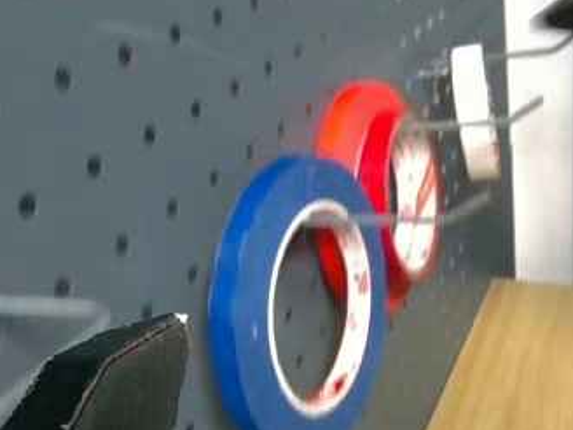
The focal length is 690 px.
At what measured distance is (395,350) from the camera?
1.363 ft

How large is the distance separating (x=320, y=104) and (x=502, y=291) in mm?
330

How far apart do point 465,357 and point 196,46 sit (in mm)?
357

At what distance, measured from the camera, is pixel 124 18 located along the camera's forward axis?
211 mm

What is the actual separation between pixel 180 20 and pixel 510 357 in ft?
1.226

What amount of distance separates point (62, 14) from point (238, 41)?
0.262 feet

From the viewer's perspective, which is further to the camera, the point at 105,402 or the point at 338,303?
the point at 338,303

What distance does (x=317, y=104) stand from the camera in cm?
31.3

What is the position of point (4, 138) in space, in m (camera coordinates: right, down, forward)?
(-0.068, -0.018, 0.178)

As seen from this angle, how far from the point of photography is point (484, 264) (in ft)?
1.914

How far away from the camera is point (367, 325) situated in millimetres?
328

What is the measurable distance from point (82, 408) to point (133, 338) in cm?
1.7

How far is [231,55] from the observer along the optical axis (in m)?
0.255

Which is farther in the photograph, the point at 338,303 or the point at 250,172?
the point at 338,303

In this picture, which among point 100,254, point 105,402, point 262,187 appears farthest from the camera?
point 262,187

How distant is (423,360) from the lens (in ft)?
1.487

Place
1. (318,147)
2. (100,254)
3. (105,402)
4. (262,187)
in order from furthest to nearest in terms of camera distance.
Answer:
(318,147)
(262,187)
(100,254)
(105,402)

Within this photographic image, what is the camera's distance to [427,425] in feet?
1.501

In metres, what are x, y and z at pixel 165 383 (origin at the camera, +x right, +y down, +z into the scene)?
(-0.017, 0.023, 0.095)

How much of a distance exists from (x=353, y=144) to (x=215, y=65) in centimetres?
8.8

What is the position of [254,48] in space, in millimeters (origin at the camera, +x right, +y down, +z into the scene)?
(-11, -62, 269)

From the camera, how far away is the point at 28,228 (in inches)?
7.23
